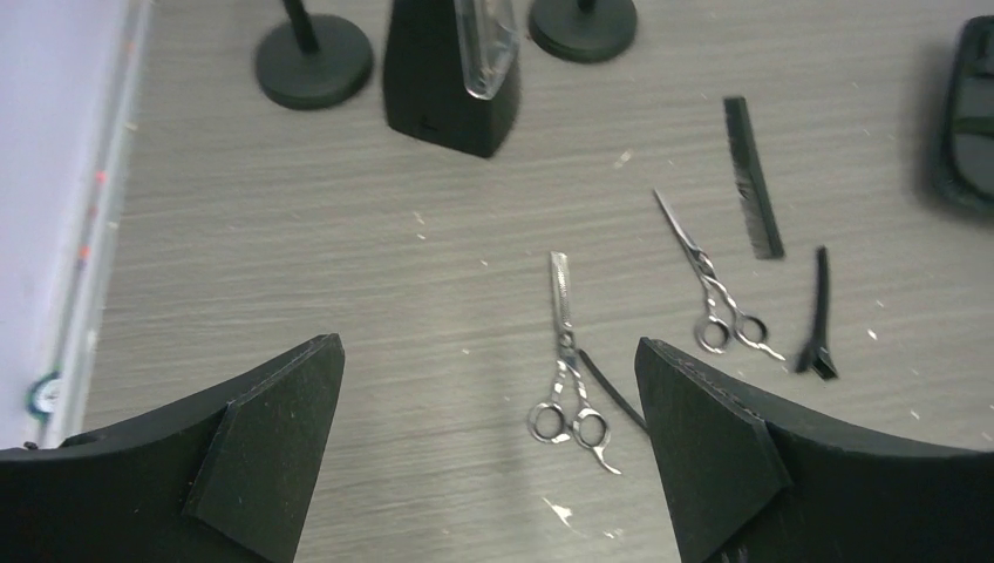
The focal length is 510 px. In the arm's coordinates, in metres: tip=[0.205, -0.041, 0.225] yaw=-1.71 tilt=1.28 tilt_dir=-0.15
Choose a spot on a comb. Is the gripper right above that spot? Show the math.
Comb: at (757, 208)
Where the gripper would land: (480, 435)
Offset right in the picture ≈ 0.233 m
Offset up in the picture ≈ 0.187 m
Picture right, in the arm's axes = (cos(yaw), sin(yaw)) = (cos(-1.71), sin(-1.71)) = (-0.139, -0.990)
Picture up, in the arm's axes = (-sin(yaw), cos(yaw)) = (0.990, -0.139)
Move = offset right × picture right + offset up × picture up = 0.233 × (-0.139, -0.990) + 0.187 × (0.990, -0.139) = (0.153, -0.257) m
New position = tip + move = (0.205, -0.041) + (0.153, -0.257) = (0.358, -0.298) m
Distance to move = √(0.153² + (-0.257)²) = 0.299 m
Lined up (within 0.02 m)? 0.299 ≥ 0.02, so no
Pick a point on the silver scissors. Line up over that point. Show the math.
Silver scissors: at (567, 366)
Where the gripper would land: (480, 435)
Offset right in the picture ≈ 0.063 m
Offset up in the picture ≈ 0.049 m
Picture right, in the arm's axes = (cos(yaw), sin(yaw)) = (cos(-1.71), sin(-1.71)) = (-0.139, -0.990)
Picture up, in the arm's axes = (-sin(yaw), cos(yaw)) = (0.990, -0.139)
Move = offset right × picture right + offset up × picture up = 0.063 × (-0.139, -0.990) + 0.049 × (0.990, -0.139) = (0.040, -0.069) m
New position = tip + move = (0.205, -0.041) + (0.040, -0.069) = (0.245, -0.110) m
Distance to move = √(0.040² + (-0.069)²) = 0.080 m
Lined up before the move (within 0.02 m)? 0.080 ≥ 0.02, so no
